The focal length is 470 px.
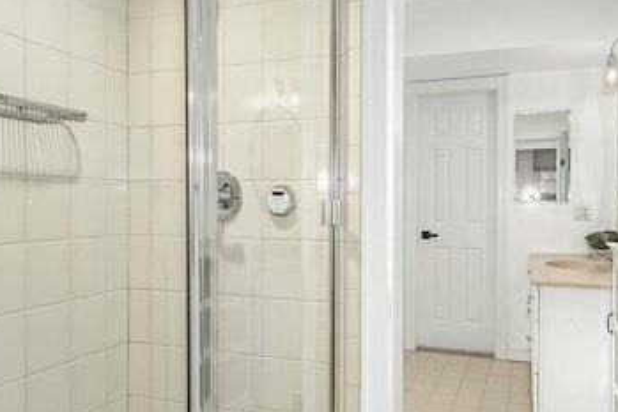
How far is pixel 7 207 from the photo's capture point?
52.3 inches

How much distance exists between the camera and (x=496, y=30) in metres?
2.96

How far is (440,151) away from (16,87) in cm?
312

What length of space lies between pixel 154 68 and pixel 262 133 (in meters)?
0.33

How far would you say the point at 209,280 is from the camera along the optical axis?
108 cm

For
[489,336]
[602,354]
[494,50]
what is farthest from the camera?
[489,336]

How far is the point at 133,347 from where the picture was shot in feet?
4.54

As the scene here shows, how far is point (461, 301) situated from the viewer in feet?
12.3

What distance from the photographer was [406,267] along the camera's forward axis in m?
3.95

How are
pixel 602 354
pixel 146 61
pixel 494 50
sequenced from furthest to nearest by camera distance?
1. pixel 494 50
2. pixel 602 354
3. pixel 146 61

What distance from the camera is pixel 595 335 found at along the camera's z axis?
206 centimetres

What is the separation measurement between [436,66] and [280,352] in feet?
8.50

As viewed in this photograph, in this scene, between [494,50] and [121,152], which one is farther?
[494,50]

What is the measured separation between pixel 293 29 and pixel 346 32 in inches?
7.2

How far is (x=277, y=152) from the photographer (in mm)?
1485

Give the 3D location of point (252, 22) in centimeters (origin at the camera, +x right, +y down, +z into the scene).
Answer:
(-15, -52, 140)

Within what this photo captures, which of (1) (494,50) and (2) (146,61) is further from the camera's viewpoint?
(1) (494,50)

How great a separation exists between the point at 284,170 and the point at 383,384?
0.78 m

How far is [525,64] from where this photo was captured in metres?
3.21

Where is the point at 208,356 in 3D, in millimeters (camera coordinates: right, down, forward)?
(-222, 347, 1095)

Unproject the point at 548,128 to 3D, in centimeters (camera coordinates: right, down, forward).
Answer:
(183, -59, 336)

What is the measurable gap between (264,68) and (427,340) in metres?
3.09

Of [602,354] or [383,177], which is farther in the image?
[602,354]
